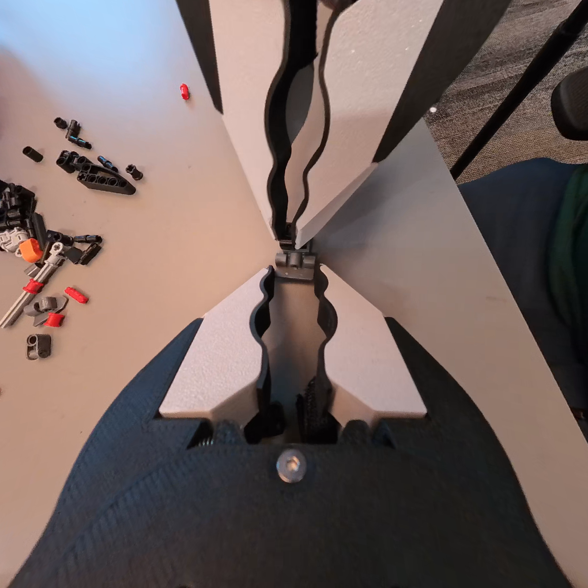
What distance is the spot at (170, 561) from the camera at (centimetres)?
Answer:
3.8 cm
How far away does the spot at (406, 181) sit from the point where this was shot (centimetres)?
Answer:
16.3 cm
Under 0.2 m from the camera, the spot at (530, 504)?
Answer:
yes
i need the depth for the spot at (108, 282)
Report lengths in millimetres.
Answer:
162 mm
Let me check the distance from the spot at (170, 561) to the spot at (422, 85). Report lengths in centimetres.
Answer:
11.9 cm
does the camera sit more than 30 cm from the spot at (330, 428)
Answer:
no
